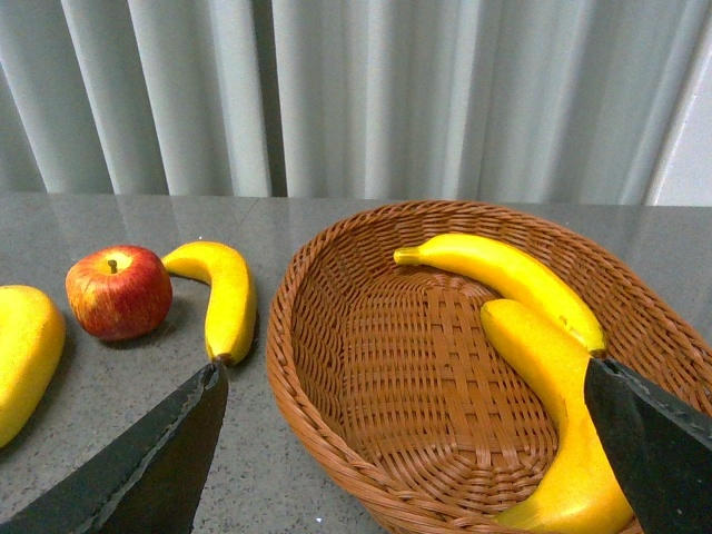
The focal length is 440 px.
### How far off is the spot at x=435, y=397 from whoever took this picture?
Approximately 29.0 cm.

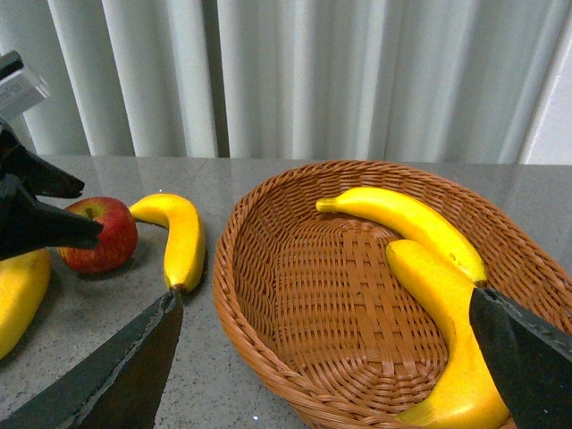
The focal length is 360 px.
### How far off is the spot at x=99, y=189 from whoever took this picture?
Approximately 52.1 cm.

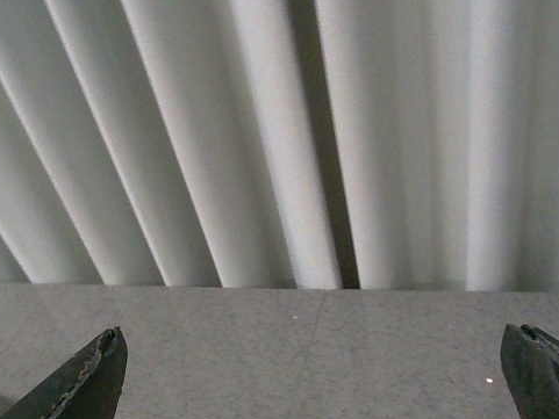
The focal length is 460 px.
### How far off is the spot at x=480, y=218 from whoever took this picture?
Approximately 45.2 cm.

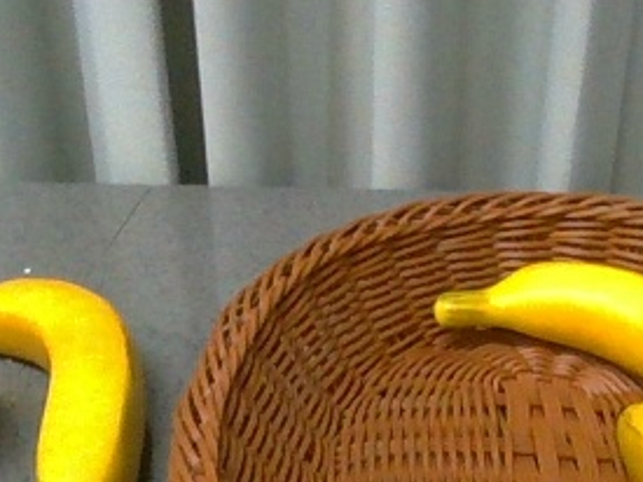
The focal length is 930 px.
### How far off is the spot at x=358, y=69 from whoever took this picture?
Approximately 64.3 cm.

